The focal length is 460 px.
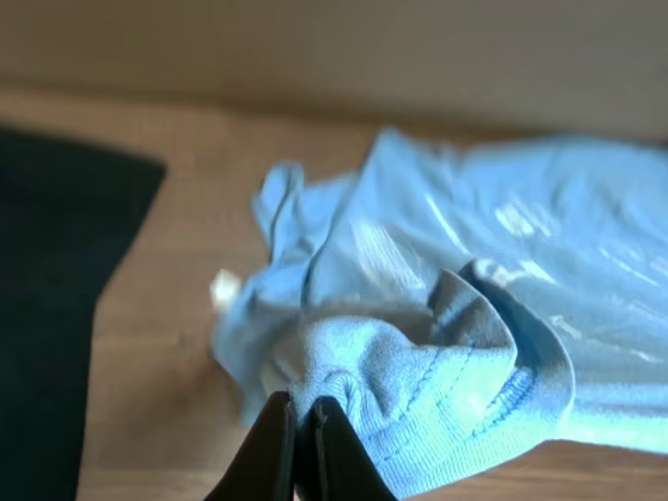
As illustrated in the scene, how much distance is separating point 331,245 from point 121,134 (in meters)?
0.258

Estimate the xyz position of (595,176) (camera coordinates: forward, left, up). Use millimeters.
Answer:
(594, -328, 93)

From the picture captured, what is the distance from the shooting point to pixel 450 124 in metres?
0.541

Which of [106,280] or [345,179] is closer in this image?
[106,280]

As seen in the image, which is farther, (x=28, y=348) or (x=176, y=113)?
(x=176, y=113)

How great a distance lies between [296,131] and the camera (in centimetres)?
52.8

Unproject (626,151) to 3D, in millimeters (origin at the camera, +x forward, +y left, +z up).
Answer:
(600, -370, 126)

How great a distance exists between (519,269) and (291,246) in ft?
0.878

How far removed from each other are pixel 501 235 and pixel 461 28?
24.9 centimetres

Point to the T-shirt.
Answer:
(445, 366)

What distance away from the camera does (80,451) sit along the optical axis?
0.393 metres

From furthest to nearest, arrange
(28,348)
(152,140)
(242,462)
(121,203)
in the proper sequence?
(152,140)
(121,203)
(28,348)
(242,462)

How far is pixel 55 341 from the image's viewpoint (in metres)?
0.407

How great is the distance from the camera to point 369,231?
513 mm

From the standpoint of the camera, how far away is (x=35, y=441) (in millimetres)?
383

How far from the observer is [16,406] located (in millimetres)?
384

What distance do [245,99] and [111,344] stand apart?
28.6 cm

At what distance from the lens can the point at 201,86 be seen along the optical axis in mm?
463
